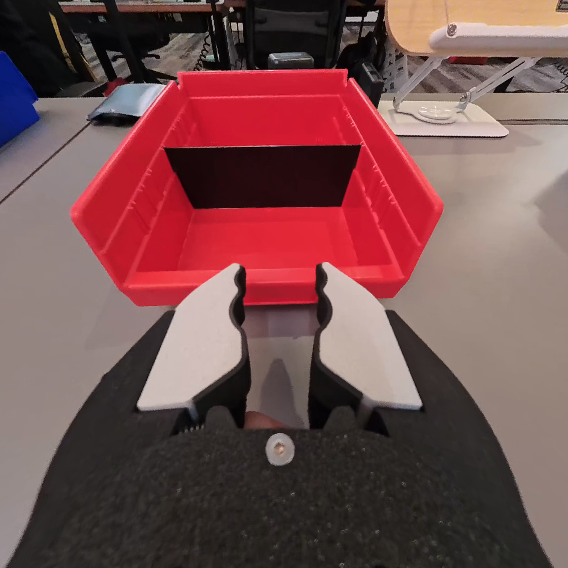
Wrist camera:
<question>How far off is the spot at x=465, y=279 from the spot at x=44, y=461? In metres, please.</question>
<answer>around 0.360 m</answer>
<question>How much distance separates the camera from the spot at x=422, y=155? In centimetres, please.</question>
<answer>around 38.5 cm</answer>
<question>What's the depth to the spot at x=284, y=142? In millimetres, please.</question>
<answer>around 360 mm</answer>
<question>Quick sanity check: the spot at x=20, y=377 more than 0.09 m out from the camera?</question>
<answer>yes</answer>
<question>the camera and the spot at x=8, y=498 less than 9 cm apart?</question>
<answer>no</answer>
